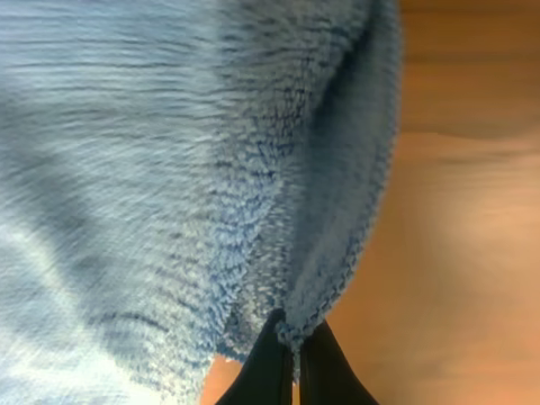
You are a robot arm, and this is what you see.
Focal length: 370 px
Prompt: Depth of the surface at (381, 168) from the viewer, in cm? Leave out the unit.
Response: 15.9

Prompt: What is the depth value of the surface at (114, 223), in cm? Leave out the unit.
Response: 16.0

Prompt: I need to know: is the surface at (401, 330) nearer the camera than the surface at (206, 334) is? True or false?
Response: False.

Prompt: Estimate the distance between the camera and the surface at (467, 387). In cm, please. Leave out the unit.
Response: 33.6

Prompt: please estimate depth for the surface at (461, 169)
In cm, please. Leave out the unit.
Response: 17.6

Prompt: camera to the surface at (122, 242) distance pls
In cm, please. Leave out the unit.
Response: 16.6

